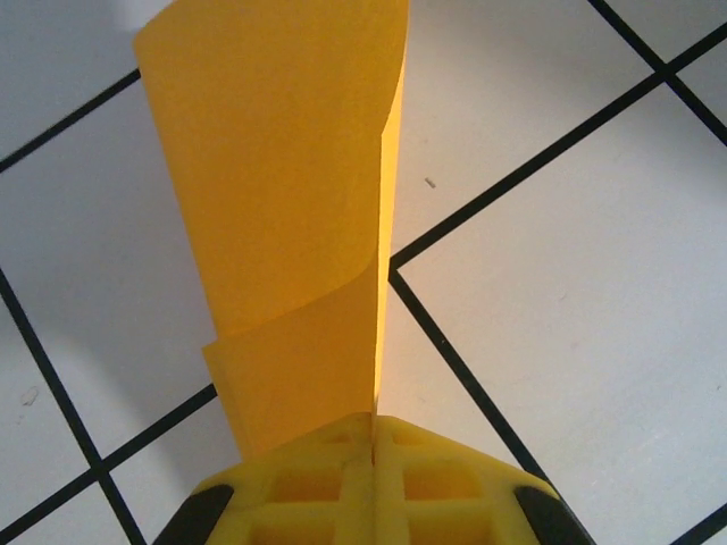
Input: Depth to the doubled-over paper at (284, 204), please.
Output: Roughly 5.1 in from the viewpoint.
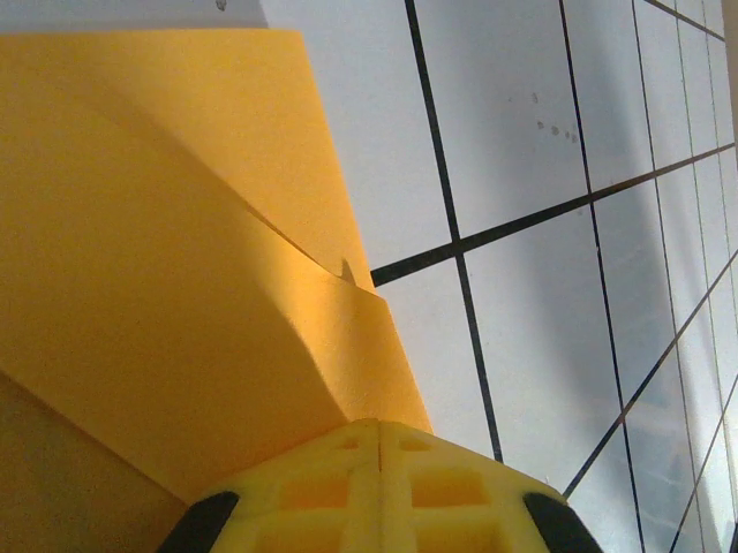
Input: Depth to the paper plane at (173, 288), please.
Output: Roughly 2.8 in from the viewpoint.
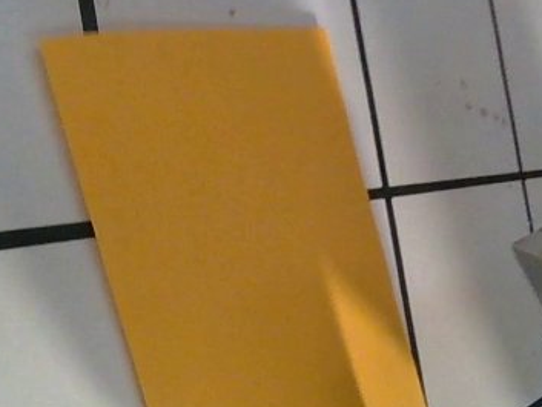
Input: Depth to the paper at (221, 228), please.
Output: Roughly 6.4 in from the viewpoint.
